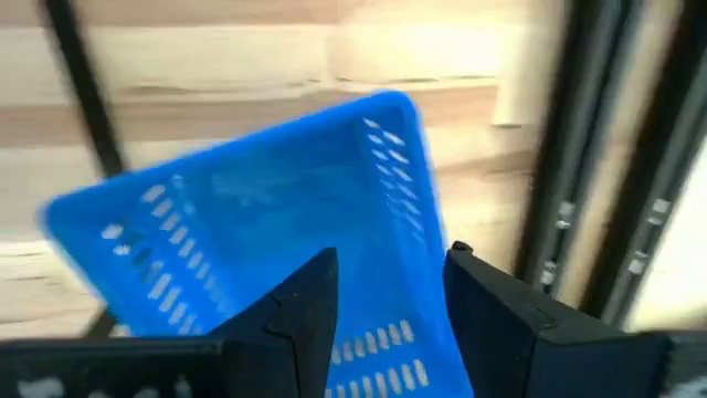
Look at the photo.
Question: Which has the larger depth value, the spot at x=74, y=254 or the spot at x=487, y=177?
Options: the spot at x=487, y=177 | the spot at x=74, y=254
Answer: the spot at x=487, y=177

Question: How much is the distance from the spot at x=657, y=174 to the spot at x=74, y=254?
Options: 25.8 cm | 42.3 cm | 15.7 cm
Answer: 25.8 cm

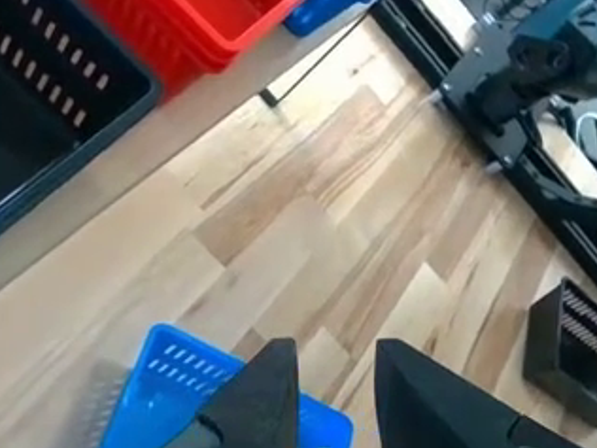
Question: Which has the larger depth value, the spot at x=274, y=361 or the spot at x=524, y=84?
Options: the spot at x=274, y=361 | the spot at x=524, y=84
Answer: the spot at x=524, y=84

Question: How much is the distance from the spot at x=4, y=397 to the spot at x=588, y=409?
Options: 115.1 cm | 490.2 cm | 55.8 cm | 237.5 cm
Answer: 55.8 cm

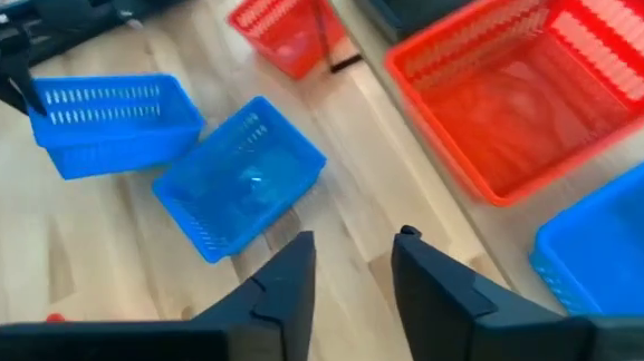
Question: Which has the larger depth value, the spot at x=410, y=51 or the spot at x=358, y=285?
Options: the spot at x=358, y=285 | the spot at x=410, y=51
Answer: the spot at x=358, y=285

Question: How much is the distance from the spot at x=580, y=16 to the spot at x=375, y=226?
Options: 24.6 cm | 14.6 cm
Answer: 24.6 cm

